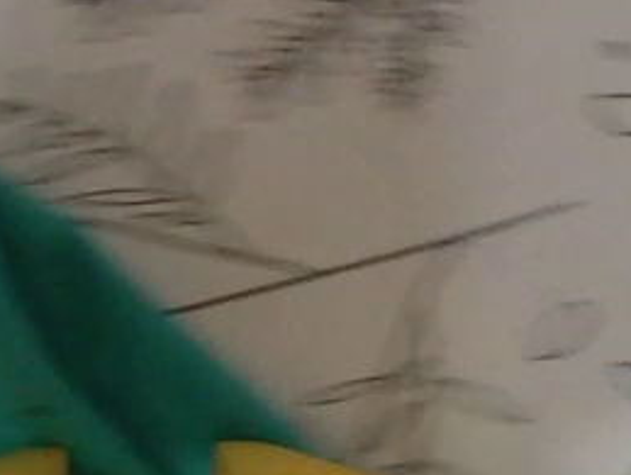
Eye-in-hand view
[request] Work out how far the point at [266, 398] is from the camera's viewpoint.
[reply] 9.4 cm
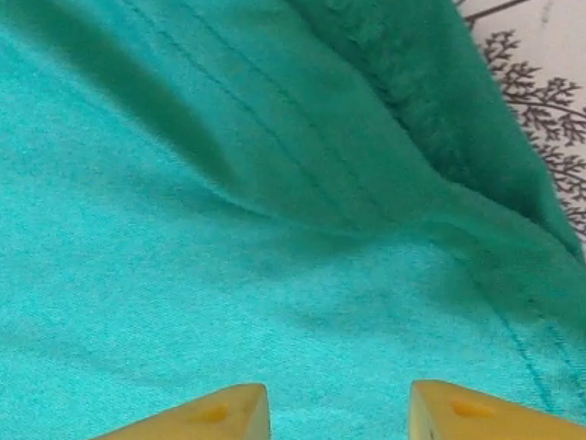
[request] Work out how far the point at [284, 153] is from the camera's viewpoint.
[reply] 11.1 cm
